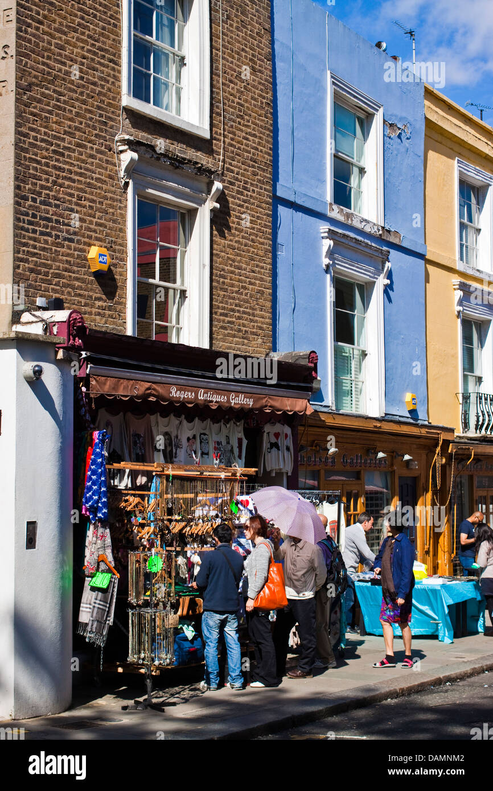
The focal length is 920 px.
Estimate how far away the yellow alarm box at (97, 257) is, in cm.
1096.9
